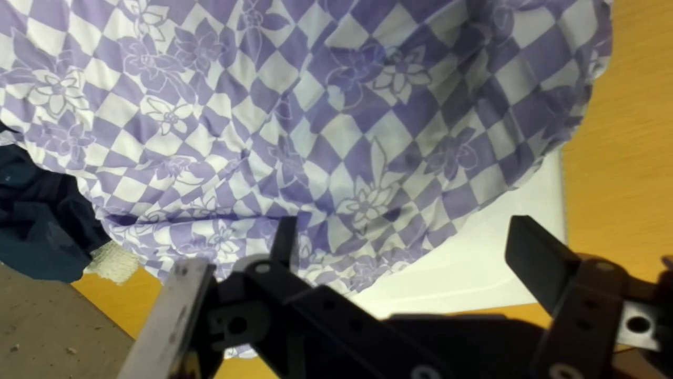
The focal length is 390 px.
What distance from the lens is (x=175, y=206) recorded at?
22.7 centimetres

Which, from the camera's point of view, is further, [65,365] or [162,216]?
[65,365]

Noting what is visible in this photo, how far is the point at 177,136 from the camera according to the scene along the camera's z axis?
0.209 meters

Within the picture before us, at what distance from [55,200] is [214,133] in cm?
27.0

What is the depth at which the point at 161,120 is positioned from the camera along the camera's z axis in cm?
20.6

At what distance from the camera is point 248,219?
0.213 meters

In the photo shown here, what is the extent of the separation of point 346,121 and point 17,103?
17.6 cm

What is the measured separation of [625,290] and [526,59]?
0.093 meters

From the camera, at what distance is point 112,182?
0.741 feet

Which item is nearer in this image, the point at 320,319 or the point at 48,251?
the point at 320,319

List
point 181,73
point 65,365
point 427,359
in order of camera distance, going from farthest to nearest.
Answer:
point 65,365, point 181,73, point 427,359

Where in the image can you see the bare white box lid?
[473, 252]

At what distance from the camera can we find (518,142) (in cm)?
16.0

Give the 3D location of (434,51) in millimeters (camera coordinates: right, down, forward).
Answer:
(38, -54, 150)

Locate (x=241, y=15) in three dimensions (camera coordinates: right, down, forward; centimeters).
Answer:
(-4.2, -7.8, 17.1)

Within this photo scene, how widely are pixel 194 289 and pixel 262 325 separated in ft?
0.066

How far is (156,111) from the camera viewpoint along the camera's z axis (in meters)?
0.204

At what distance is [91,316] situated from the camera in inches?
24.37
